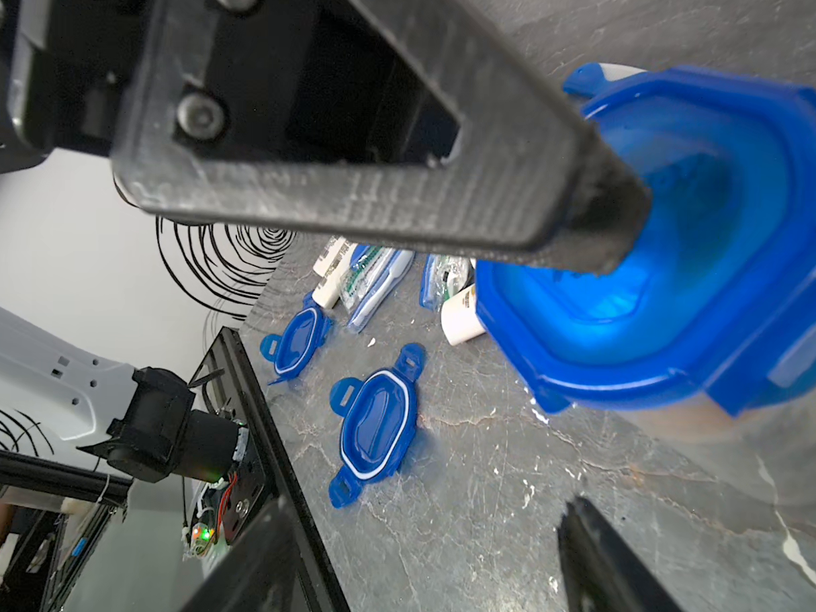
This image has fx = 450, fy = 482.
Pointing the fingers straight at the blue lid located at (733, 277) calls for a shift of 5.6 centimeters right and 4.9 centimeters up.
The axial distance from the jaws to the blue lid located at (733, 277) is 1.2 centimeters.
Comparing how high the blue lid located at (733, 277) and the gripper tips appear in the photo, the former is higher.
